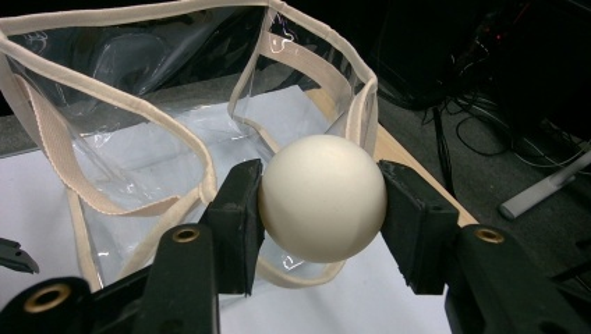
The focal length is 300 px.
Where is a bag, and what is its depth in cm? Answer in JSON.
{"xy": [159, 92], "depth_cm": 30.8}
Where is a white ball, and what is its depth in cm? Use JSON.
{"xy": [322, 199], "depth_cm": 8.4}
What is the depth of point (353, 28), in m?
1.382
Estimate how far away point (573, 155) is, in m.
1.394
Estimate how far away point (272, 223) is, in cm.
9.1
